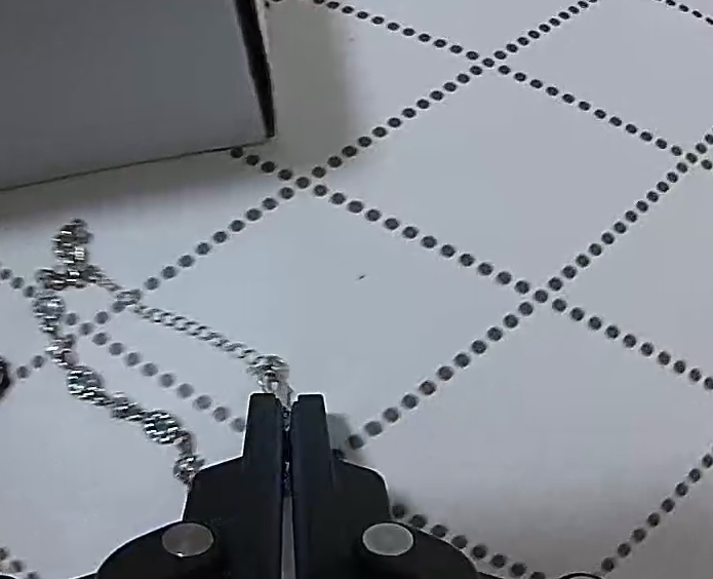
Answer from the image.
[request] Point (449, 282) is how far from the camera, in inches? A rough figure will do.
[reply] 6 in.
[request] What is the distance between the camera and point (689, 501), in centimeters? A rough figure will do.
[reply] 13 cm.
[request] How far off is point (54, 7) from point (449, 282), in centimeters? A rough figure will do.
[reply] 10 cm.
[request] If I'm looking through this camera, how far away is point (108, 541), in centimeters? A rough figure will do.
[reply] 12 cm.
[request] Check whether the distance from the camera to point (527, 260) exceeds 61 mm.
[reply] Yes.
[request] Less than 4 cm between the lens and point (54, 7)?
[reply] No.
